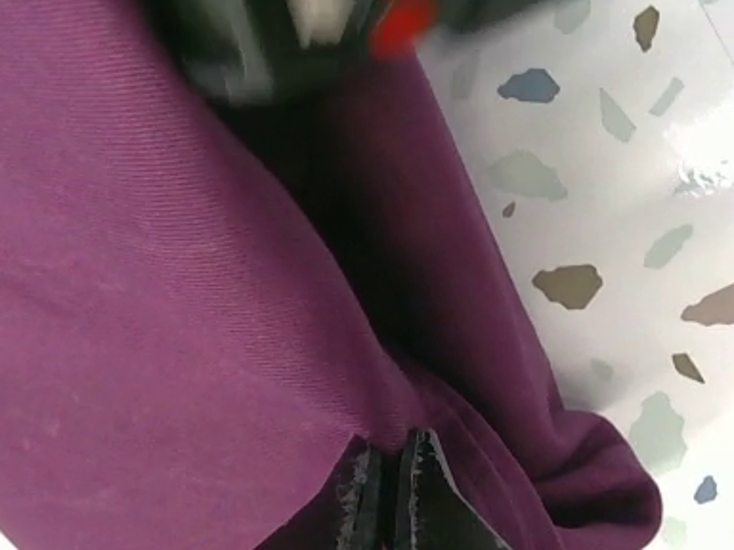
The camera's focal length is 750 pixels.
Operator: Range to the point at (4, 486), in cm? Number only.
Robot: 22
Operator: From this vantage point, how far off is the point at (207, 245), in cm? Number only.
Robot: 13
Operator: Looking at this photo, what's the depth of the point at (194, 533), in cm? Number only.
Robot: 20
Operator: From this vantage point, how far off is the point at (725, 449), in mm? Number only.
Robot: 221
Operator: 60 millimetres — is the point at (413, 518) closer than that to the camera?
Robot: no
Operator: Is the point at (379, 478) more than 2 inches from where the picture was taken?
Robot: yes
